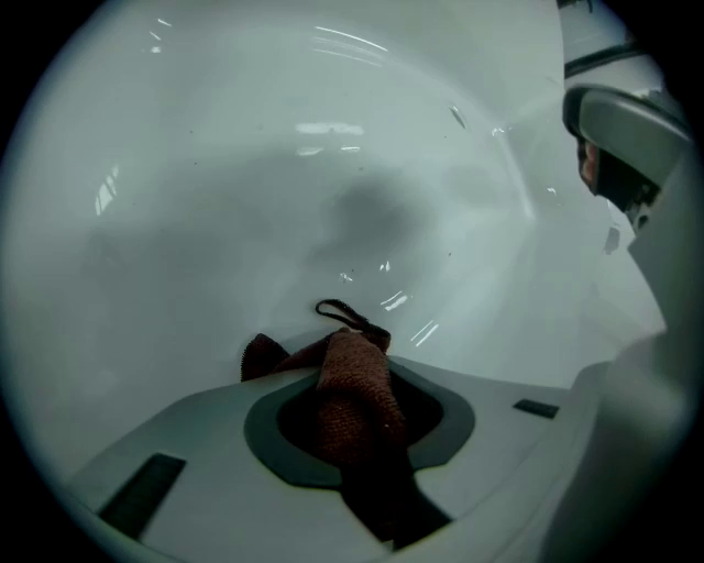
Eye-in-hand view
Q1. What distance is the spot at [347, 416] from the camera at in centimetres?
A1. I'd say 6.0 cm.

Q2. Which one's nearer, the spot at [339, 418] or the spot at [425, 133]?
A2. The spot at [339, 418] is the nearer one.

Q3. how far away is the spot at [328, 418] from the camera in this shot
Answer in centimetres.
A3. It's about 6.0 cm away.

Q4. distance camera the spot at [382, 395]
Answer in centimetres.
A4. Depth: 6.6 cm.

